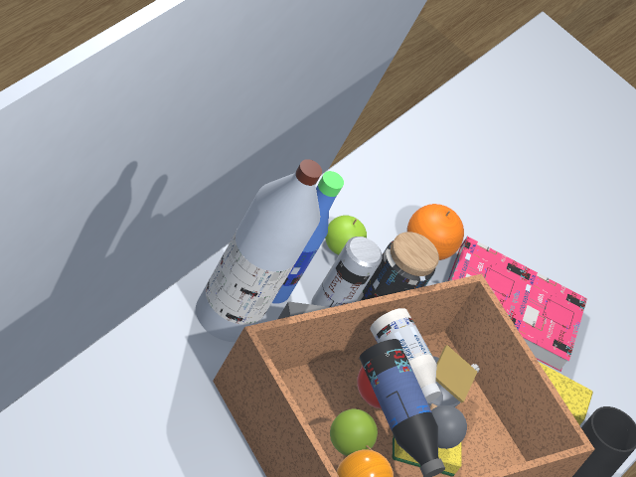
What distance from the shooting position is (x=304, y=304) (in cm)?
298.4

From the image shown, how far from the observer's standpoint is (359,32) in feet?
11.903

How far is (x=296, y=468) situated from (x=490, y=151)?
2.685 ft

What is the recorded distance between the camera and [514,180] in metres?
3.395

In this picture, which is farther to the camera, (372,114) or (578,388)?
(372,114)

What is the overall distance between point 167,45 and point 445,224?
1.710 feet

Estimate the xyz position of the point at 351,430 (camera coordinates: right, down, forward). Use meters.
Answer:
(0.043, 0.247, 2.833)

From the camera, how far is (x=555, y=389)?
9.739ft

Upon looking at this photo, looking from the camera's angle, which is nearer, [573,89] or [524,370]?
[524,370]

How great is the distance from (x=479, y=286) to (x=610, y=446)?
28.6cm

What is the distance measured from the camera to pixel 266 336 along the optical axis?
2855 millimetres

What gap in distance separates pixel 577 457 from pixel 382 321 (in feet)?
1.034

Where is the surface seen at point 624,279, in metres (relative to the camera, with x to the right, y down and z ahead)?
(0.465, 0.063, 3.347)

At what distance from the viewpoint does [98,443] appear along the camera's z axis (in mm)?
2772

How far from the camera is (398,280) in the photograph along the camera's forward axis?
2.993 m

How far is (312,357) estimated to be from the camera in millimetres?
2977

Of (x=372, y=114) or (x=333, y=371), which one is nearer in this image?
(x=333, y=371)
